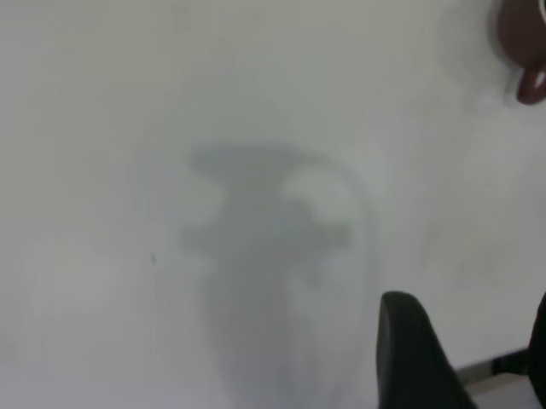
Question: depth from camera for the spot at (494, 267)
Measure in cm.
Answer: Around 52.5 cm.

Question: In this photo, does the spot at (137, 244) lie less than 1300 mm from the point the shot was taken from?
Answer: yes

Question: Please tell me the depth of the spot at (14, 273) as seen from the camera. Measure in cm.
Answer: Around 54.4 cm.

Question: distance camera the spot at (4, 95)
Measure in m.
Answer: About 0.526 m from the camera.

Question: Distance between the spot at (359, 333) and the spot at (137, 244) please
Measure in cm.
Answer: Just about 24.5 cm.

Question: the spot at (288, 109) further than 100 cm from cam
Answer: no

